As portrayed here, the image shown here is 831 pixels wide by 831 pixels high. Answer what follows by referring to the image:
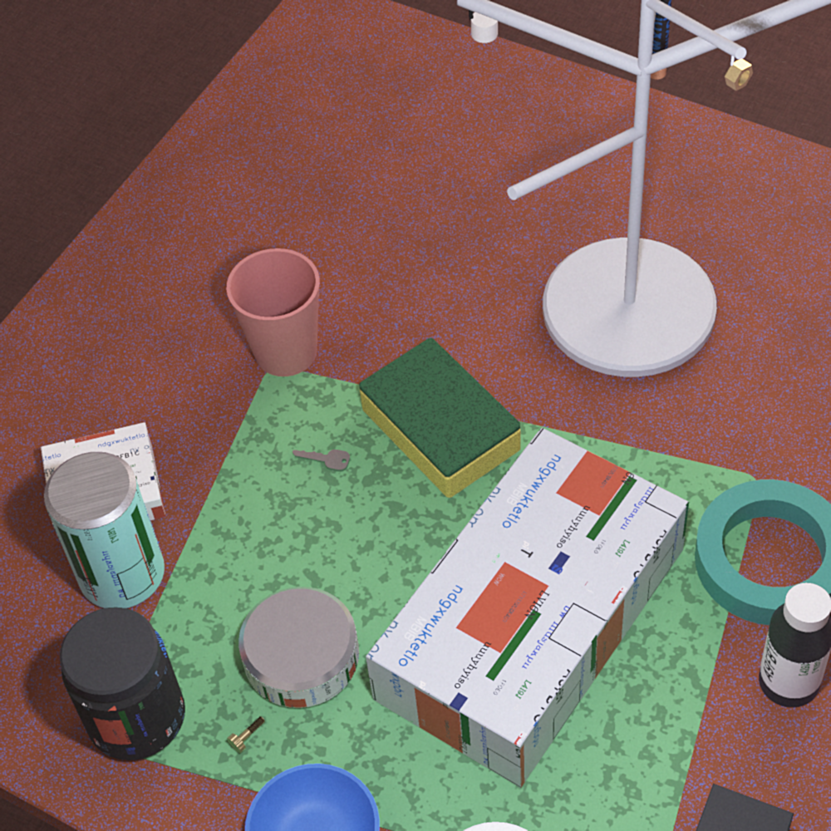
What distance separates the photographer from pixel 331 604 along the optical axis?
126.9 cm

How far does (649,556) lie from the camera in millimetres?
1239

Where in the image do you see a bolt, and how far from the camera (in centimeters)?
(244,735), 123.9 centimeters

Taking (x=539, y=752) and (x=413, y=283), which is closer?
(x=539, y=752)

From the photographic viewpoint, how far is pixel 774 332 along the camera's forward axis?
1.44m

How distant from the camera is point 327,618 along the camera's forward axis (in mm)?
1262

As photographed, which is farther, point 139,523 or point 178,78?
point 178,78

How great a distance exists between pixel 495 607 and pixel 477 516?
0.08 m

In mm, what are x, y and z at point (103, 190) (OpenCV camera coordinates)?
(-437, -315, 2443)

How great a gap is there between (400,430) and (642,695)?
281mm

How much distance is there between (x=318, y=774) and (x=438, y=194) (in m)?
0.57

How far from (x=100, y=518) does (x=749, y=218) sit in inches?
24.98

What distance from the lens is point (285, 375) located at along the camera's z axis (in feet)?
4.71

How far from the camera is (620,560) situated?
1.24m

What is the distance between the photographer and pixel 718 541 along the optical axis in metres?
1.29

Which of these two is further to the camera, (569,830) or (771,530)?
(771,530)

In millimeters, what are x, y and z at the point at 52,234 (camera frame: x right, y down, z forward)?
(-499, -248, 2400)

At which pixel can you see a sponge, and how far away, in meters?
[440, 416], 1.362 meters

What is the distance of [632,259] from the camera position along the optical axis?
4.593ft
